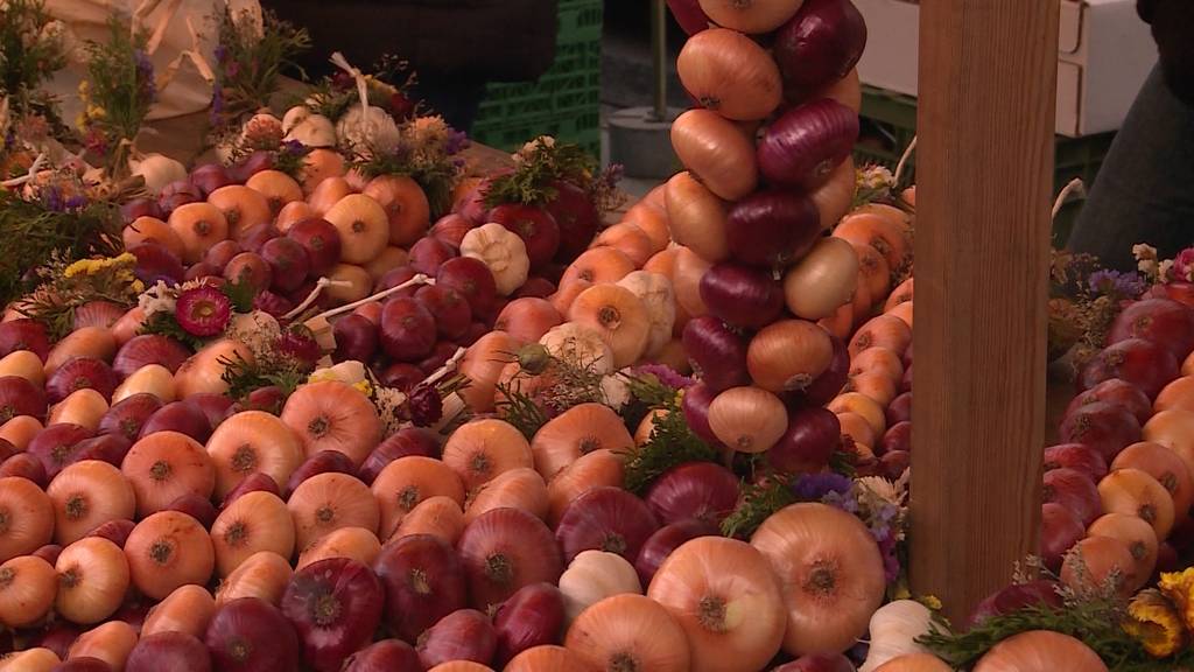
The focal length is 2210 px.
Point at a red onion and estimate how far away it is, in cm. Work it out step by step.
Position in the image: (605, 524)
Endpoints: (555, 529), (654, 518)
Size in pixels = √((654 − 555)² + (529 − 518)²) = 100 px
Real size ≈ 6.0 cm
Depth = focal length × real size ÷ size in pixels = 2210 × 6.0 ÷ 100 = 132.6 cm
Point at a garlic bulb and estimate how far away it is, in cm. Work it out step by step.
Position in the image: (654, 305)
Endpoints: (645, 271), (665, 344)
Size in pixels = √((665 − 645)² + (344 − 271)²) = 76 px
Real size ≈ 5.8 cm
Depth = focal length × real size ÷ size in pixels = 2210 × 5.8 ÷ 76 = 168.7 cm
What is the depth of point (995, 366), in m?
1.22
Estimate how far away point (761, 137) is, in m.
1.26
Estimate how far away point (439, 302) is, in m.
1.73
